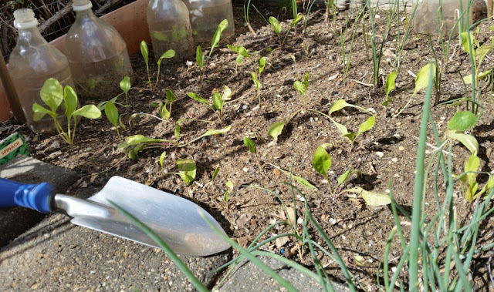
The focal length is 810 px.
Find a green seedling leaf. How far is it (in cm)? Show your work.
Position in the image: (138, 141)
Edge pixels: (118, 144), (165, 139)
Apparent size = sqrt((165 - 118)**2 + (144 - 139)**2) = 47 px
Physical size ~ 6.7 cm
Depth = focal length * physical size / apparent size = 810 * 6.7 / 47 = 115.5 cm
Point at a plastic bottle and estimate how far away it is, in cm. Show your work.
Position in the image: (35, 68)
Edge pixels: (27, 10), (44, 132)
Apparent size = sqrt((44 - 27)**2 + (132 - 10)**2) = 123 px
Physical size ~ 18.7 cm
Depth = focal length * physical size / apparent size = 810 * 18.7 / 123 = 123.1 cm
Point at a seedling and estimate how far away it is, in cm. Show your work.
Position in the image: (153, 142)
Edge pixels: (118, 147), (229, 129)
Apparent size = sqrt((229 - 118)**2 + (147 - 129)**2) = 112 px
Physical size ~ 16.0 cm
Depth = focal length * physical size / apparent size = 810 * 16.0 / 112 = 115.7 cm
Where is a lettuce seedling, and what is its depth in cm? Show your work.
Position in the image: (212, 47)
Edge pixels: (201, 88), (225, 19)
Apparent size = sqrt((225 - 201)**2 + (88 - 19)**2) = 73 px
Physical size ~ 11.9 cm
Depth = focal length * physical size / apparent size = 810 * 11.9 / 73 = 132.0 cm
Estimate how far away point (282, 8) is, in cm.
157.2
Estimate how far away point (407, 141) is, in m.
1.120
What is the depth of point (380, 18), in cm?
147.5
